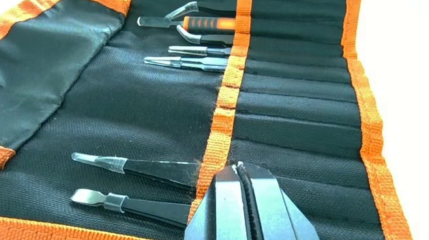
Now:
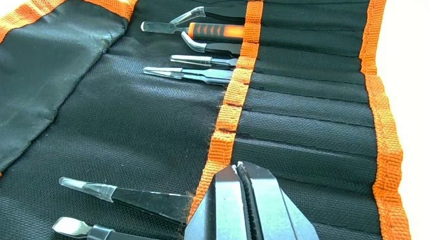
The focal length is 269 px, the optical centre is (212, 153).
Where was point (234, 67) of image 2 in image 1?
[228, 55]
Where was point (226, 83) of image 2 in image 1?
[223, 69]
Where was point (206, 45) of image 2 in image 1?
[201, 36]
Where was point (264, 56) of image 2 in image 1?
[256, 45]
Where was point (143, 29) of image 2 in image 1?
[139, 24]
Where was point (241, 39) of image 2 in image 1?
[233, 31]
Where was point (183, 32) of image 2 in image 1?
[178, 25]
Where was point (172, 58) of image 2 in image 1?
[170, 49]
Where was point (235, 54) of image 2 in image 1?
[228, 44]
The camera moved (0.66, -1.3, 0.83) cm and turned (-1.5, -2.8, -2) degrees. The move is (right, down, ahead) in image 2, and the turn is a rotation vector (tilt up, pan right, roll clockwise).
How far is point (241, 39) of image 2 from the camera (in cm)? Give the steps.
Match in image 1: (233, 31)
Lens distortion: small
Without the rotation = (233, 31) rotated by (1.5, 2.8, 2) degrees = (251, 23)
Parallax in y = 23 - 39 = -16 px
Pixels from centre = 23 - 153 = -130 px
Depth = (focal length × move down - pixels from centre × move ahead) / parallax = (269 × (-1.3) - (-130) × 0.83) / (-16) = (-349.7 - (-107.9)) / (-16) = -241.8 / (-16) = 15.1 cm
